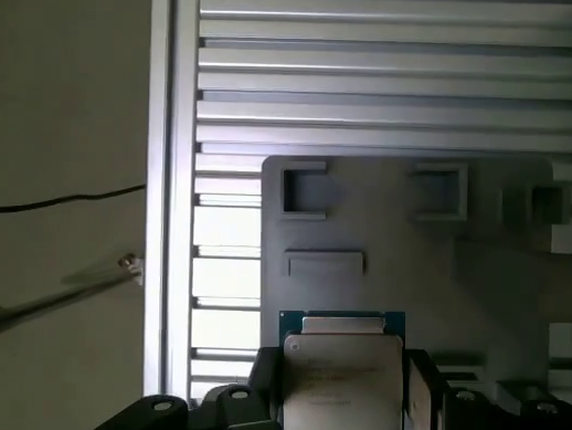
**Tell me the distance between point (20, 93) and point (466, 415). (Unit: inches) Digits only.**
54.0

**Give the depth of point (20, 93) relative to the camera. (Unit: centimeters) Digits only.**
119.2

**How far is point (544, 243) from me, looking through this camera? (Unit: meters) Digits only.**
0.316

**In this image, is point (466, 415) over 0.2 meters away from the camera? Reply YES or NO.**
NO.

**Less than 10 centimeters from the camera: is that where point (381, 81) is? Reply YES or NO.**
NO.

